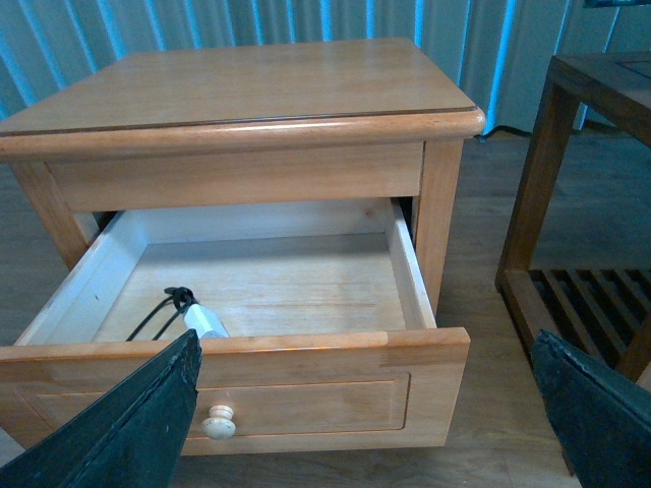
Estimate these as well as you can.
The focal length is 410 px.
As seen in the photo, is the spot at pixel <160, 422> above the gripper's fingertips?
no
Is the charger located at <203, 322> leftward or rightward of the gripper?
left
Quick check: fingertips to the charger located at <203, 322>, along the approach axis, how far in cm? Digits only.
23.0
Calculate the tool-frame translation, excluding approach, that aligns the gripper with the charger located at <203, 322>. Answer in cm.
left: 12.8 and down: 19.2
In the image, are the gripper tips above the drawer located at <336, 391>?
yes
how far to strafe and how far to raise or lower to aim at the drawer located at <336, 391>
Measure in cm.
left: 0.1 and down: 17.5
